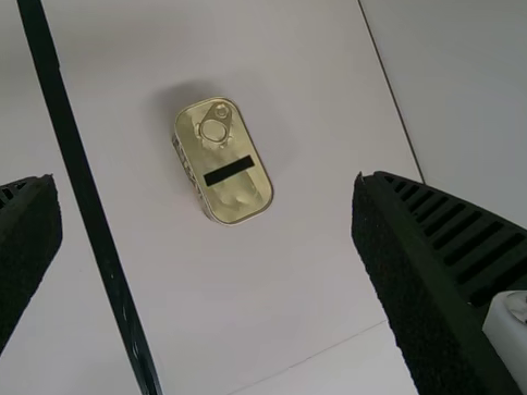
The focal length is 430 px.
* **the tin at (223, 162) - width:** 5.9 cm.
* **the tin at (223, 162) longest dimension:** 10.1 cm.
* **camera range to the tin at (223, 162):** 34.1 cm.
